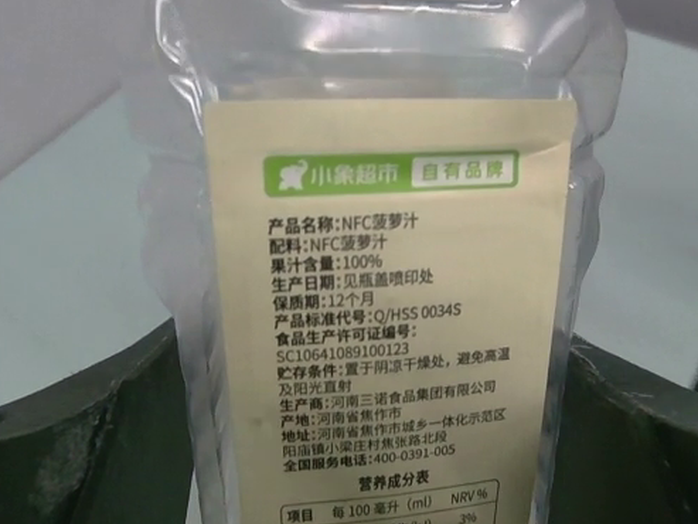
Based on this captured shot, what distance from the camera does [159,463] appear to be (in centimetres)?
10.4

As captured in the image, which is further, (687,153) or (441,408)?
(687,153)

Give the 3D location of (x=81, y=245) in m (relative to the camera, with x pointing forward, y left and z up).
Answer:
(0.582, 0.277, 0.017)

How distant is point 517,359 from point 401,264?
0.03 m

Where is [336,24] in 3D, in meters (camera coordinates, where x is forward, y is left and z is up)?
(0.091, 0.002, 0.039)

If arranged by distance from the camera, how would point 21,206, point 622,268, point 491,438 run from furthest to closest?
point 21,206
point 622,268
point 491,438

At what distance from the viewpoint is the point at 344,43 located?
91 mm

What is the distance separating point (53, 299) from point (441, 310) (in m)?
0.55

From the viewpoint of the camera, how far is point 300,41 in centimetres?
8.8

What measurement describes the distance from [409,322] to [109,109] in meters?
0.71

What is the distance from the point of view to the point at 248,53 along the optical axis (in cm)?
8.7

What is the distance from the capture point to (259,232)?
0.271 feet

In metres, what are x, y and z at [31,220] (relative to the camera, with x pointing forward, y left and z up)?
(0.611, 0.344, 0.046)

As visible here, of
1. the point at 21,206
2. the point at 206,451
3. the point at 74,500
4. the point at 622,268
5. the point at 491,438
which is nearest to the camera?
the point at 74,500

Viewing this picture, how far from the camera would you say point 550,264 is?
3.50 inches

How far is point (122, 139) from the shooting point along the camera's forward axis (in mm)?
660

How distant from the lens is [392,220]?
0.274 feet

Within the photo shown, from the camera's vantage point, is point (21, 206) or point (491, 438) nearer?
point (491, 438)

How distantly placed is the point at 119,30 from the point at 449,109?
2.316 feet

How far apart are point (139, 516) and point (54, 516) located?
27 millimetres

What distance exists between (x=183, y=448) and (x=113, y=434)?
0.03 meters

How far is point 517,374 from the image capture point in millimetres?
95

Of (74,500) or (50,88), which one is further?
(50,88)
